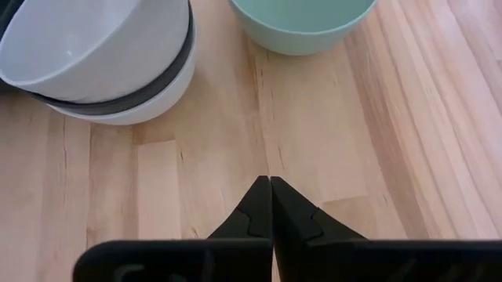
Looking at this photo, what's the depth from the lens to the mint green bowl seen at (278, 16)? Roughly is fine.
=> 0.29 metres
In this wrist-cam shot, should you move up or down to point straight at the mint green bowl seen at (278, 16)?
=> up
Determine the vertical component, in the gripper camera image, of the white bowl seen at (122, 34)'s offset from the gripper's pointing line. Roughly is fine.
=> up 0.06 metres
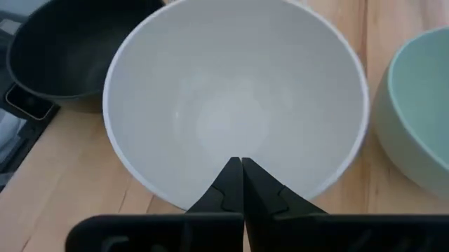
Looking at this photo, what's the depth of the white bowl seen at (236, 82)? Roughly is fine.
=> 0.19 metres
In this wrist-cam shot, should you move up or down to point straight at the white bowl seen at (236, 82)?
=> up
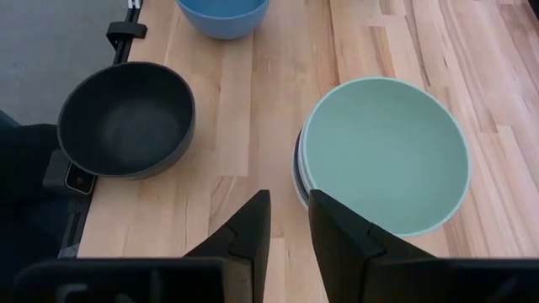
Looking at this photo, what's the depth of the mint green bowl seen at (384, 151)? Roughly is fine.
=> 0.29 metres
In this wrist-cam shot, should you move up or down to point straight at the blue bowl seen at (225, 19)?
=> up
